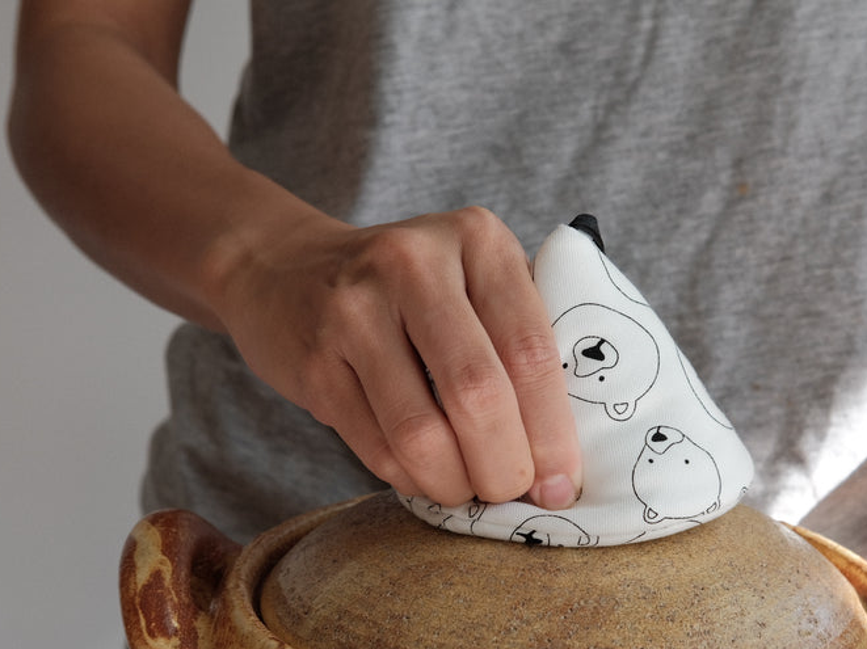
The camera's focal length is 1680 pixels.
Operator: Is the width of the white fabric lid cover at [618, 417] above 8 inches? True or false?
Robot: False.
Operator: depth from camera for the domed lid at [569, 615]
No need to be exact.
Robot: 46 centimeters.
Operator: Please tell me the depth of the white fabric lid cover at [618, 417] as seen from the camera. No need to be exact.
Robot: 49 centimeters.
